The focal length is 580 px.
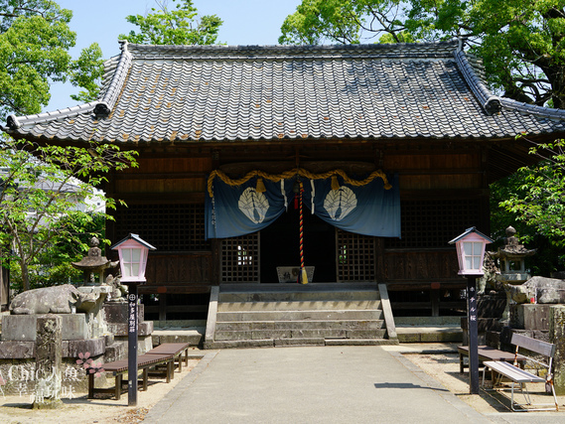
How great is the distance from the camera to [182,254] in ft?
48.8

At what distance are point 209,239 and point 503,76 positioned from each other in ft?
36.4

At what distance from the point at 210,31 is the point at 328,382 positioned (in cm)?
2320

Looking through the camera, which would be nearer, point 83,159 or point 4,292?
point 83,159

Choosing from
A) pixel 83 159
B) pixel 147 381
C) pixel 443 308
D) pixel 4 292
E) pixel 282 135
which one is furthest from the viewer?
pixel 4 292

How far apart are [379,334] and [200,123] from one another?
6.78 metres

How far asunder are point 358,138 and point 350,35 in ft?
48.1

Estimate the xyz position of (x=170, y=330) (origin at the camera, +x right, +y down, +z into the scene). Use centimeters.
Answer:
(-272, 286, 1408)

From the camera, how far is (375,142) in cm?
1420

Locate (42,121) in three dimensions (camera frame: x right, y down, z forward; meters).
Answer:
(-5.89, -2.22, 14.28)

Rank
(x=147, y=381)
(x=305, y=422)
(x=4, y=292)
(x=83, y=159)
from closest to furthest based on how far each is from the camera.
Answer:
(x=305, y=422)
(x=147, y=381)
(x=83, y=159)
(x=4, y=292)

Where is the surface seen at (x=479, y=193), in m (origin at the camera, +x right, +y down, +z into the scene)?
(5.10, -0.49, 15.04)

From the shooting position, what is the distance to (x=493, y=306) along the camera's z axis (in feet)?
38.1

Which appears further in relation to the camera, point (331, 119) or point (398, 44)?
point (398, 44)

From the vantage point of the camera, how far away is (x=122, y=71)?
17411mm

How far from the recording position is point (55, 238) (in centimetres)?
1230

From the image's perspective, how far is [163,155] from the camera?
49.5ft

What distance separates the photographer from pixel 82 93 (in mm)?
23519

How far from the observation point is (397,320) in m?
14.7

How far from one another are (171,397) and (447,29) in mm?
17645

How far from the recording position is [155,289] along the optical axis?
14.6 m

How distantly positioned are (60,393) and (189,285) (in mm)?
7091

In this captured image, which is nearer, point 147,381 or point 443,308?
point 147,381
